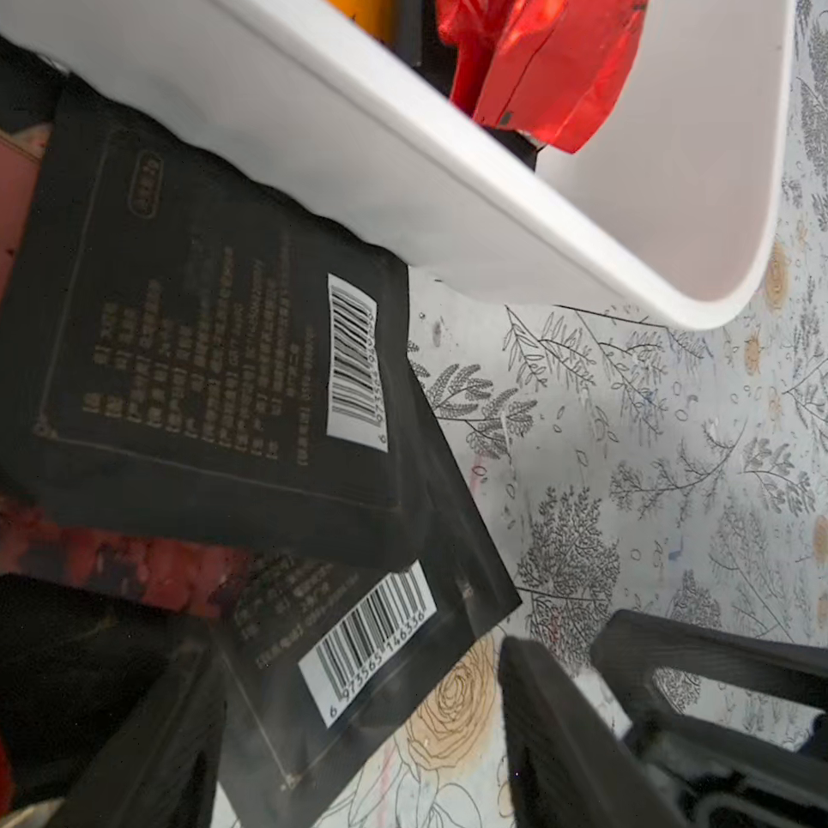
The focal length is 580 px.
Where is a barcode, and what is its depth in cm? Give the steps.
Location: (390, 613)
Edge pixels: (312, 696), (423, 575)
Size in pixels = √((423 - 312)² + (696 - 575)²) = 164 px
True size ≈ 3.4 cm
Distance = focal length · true size / size in pixels = 580 · 3.4 / 164 = 12.0 cm
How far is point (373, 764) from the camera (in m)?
0.146
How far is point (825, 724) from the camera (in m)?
0.142
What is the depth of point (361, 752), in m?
0.124
